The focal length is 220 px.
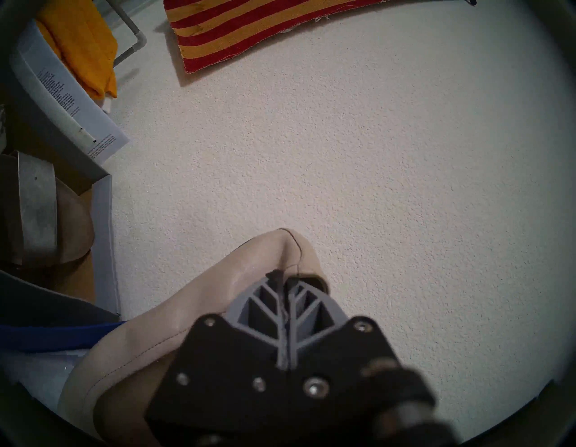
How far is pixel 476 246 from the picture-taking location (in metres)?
0.22

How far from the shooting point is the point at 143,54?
16.68 inches

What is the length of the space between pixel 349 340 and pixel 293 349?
0.060 ft

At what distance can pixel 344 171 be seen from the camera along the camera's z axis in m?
0.27

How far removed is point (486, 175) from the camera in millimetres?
239

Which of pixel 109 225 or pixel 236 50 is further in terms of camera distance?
pixel 236 50

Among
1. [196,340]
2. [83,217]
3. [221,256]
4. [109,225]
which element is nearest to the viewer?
[196,340]

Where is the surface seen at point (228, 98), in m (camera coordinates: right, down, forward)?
(-0.090, -0.193, 0.335)

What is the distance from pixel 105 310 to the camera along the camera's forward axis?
0.15 m

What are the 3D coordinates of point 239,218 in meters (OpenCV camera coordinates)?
(-0.057, -0.001, 0.276)

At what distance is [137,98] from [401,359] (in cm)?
58.0

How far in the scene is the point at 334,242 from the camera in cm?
24.9

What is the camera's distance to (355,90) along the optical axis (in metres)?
0.30

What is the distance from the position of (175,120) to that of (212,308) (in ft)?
1.11

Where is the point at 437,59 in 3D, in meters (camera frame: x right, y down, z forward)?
(0.250, -0.261, 0.298)

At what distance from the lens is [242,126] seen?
31.4 cm

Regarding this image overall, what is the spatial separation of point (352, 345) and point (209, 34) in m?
0.56

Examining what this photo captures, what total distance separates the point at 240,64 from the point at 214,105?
0.09m

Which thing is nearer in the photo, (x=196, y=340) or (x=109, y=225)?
(x=196, y=340)

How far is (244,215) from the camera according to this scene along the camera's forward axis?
27.6 cm

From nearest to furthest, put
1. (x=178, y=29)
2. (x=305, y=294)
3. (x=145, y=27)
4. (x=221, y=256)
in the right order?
(x=305, y=294)
(x=221, y=256)
(x=178, y=29)
(x=145, y=27)

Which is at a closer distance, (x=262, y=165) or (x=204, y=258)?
(x=204, y=258)

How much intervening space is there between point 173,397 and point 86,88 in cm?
35.5
